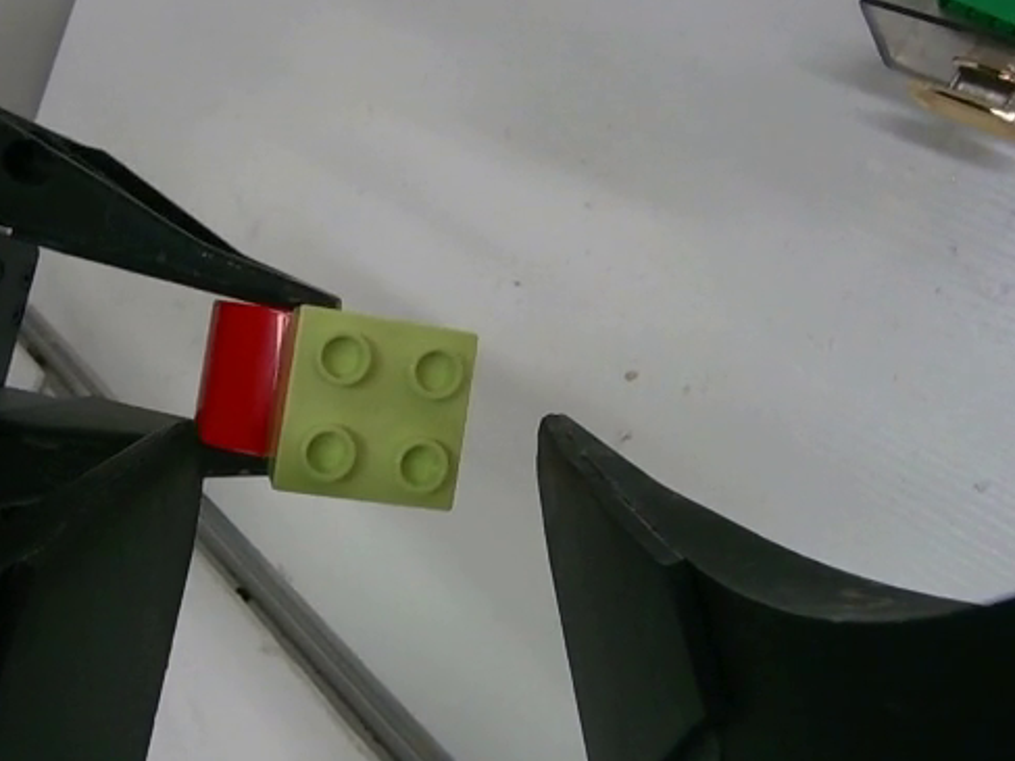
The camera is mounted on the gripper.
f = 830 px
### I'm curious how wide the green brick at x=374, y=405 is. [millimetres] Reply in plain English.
That'd be about 32 millimeters.

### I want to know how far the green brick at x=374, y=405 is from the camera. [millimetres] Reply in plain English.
I'd estimate 142 millimeters.

